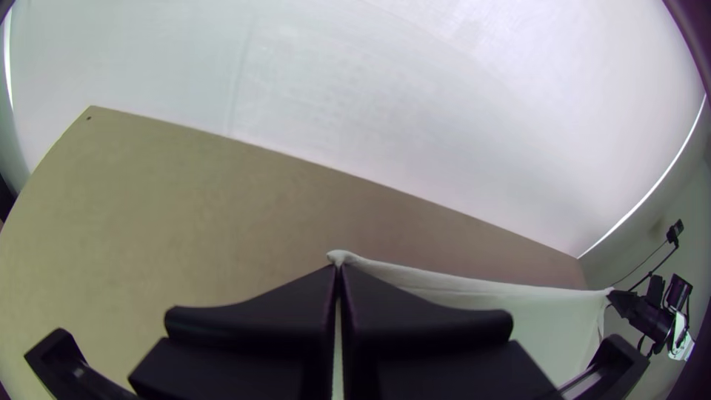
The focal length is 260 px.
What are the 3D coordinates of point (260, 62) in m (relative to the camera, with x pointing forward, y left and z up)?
(0.223, 0.080, 0.143)

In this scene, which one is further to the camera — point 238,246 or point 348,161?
point 348,161

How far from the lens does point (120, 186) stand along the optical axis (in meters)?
0.17

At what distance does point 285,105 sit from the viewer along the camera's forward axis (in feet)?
0.86

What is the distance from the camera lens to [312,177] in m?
0.28

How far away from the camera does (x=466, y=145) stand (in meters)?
0.30

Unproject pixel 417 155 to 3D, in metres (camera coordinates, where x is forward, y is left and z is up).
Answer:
(0.315, -0.100, 0.062)

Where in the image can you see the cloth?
(475,290)

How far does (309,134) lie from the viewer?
0.29m

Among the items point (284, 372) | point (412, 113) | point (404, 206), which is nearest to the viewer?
point (284, 372)

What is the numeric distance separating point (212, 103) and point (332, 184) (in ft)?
0.56

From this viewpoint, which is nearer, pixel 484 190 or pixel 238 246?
pixel 238 246

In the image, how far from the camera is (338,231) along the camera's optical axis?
24.8 centimetres

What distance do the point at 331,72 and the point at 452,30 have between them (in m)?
0.13

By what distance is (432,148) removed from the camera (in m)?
0.31

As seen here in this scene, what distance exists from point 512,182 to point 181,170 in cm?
46.3

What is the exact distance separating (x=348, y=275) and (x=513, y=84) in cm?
30.6

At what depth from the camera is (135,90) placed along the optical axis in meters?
0.22
